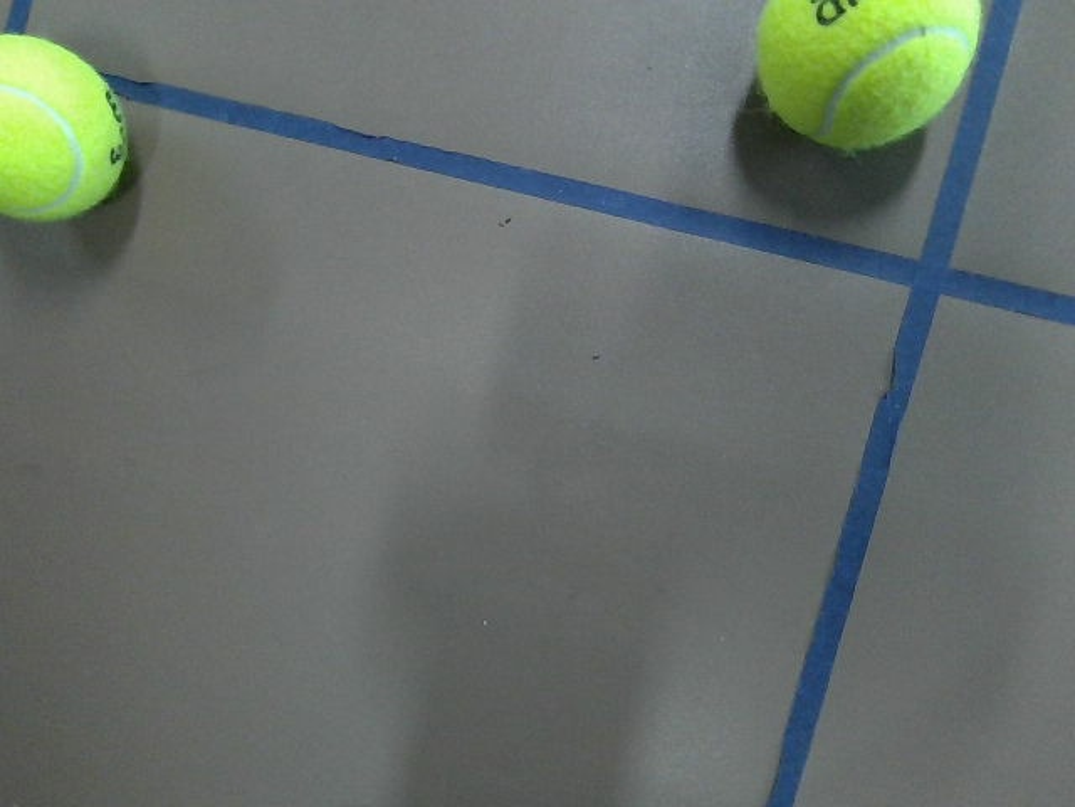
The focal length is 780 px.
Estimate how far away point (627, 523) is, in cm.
29.6
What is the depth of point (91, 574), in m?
0.330
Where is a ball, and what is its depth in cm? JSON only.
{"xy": [61, 116], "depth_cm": 28.6}
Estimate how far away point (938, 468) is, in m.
0.280
